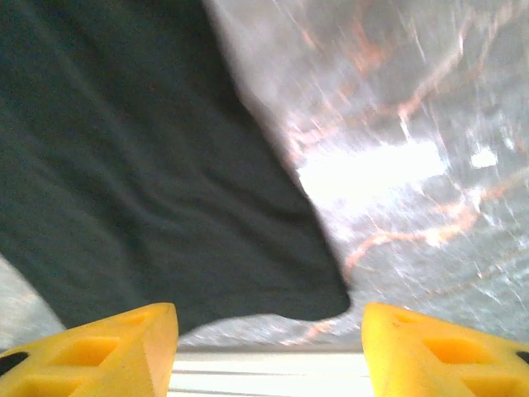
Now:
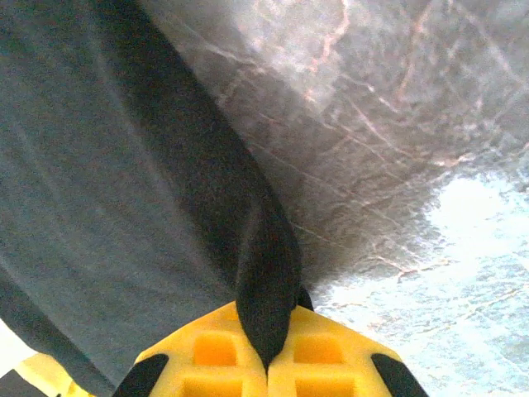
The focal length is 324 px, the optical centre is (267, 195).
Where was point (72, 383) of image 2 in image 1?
out of view
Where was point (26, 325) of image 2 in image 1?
out of view
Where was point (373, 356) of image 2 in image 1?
on the gripper
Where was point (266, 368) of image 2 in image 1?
on the gripper
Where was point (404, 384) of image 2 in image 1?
on the gripper
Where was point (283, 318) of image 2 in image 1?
on the gripper
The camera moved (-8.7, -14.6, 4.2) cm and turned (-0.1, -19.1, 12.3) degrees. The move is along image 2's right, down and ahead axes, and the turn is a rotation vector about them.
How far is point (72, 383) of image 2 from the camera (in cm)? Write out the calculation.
In image 1: out of view, so can't triangulate
Depth by eye ≈ 20.2 cm
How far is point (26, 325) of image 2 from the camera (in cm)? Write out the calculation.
In image 1: out of view, so can't triangulate
Depth by eye ≈ 20.6 cm
